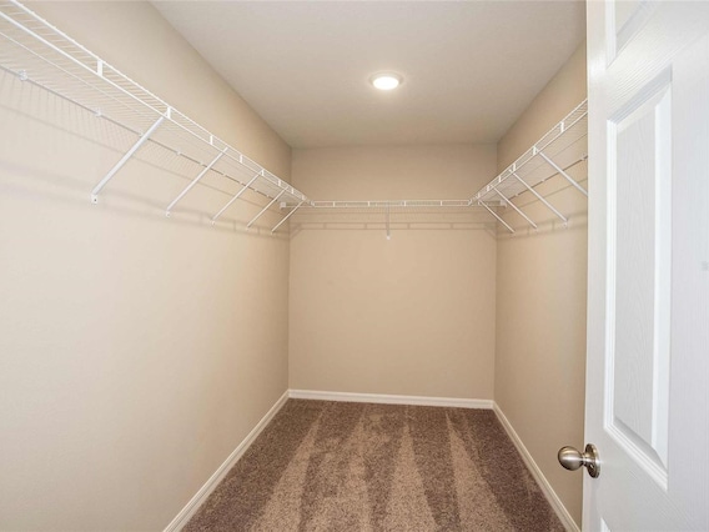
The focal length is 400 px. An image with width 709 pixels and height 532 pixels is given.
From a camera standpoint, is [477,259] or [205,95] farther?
[477,259]

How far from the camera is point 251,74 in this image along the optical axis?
7.29 ft

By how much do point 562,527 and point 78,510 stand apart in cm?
212

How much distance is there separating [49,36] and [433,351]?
3276 millimetres

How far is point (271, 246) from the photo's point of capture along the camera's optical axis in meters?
3.21

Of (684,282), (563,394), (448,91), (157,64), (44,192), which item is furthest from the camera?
(448,91)

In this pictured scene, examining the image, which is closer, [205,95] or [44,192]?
[44,192]

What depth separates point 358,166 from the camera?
363cm

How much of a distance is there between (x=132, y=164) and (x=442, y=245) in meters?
2.64

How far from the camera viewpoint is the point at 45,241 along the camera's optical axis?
1.17m

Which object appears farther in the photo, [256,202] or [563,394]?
[256,202]

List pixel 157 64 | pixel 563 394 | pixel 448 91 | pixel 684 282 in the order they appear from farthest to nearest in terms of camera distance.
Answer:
1. pixel 448 91
2. pixel 563 394
3. pixel 157 64
4. pixel 684 282

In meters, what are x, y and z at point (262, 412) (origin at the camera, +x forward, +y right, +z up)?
(3.03, -0.71, -1.13)

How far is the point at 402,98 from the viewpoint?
2.54m

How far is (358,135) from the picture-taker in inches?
130

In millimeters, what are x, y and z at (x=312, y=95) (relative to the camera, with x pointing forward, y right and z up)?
(2509, -266, 1081)

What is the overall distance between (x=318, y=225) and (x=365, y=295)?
78 cm

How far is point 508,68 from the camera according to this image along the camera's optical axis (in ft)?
7.08

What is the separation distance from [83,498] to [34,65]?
1380 millimetres

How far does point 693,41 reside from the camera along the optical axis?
0.54 m

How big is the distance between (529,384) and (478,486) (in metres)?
0.73

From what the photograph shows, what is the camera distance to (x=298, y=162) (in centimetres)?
371

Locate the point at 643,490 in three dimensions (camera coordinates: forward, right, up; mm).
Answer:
(647, 465, -361)
